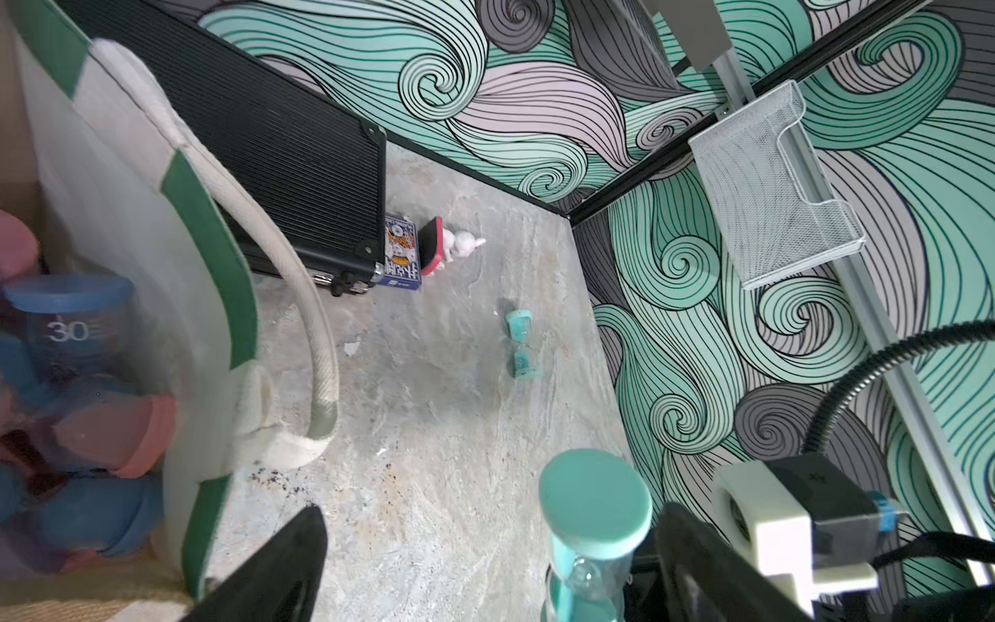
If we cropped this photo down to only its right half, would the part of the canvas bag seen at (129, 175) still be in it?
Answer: no
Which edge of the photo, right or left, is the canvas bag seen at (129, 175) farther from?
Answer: right
